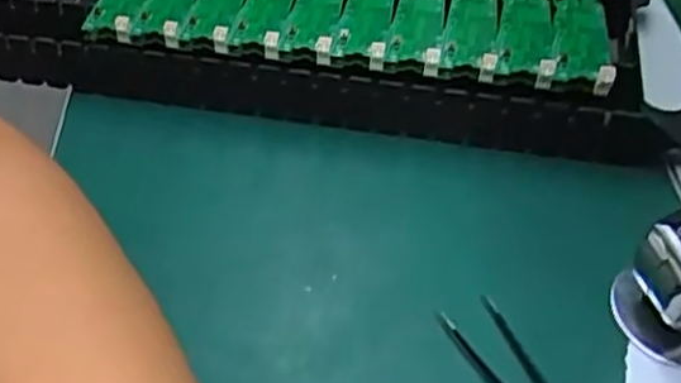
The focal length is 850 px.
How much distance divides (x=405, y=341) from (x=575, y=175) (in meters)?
0.126

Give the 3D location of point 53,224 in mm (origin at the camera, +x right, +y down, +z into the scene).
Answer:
(-102, 12, 297)

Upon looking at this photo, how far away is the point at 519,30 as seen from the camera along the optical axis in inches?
16.78

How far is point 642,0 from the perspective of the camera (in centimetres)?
47.4

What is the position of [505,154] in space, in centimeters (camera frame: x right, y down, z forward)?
(8.1, -1.8, 42.6)

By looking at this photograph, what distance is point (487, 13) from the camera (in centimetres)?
44.0

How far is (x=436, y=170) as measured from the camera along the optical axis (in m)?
0.423

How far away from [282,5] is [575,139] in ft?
0.516

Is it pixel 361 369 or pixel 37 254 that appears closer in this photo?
pixel 37 254

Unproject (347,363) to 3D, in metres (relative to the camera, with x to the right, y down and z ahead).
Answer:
(0.002, 0.068, 0.341)

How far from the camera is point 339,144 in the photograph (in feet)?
1.423

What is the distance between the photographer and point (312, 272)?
369mm

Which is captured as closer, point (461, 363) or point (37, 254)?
point (37, 254)

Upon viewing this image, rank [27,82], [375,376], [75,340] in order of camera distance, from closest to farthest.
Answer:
1. [75,340]
2. [375,376]
3. [27,82]

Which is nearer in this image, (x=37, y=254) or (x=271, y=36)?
(x=37, y=254)

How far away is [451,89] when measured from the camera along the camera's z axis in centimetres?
41.3

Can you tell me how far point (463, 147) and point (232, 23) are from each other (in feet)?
0.431

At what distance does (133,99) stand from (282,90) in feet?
0.273

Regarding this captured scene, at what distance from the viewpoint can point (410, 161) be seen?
43.0 centimetres

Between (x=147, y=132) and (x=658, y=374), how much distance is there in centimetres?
26.7

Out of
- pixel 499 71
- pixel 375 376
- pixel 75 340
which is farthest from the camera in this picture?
pixel 499 71

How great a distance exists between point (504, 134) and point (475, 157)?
1.8 centimetres

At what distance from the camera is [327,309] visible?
0.358m
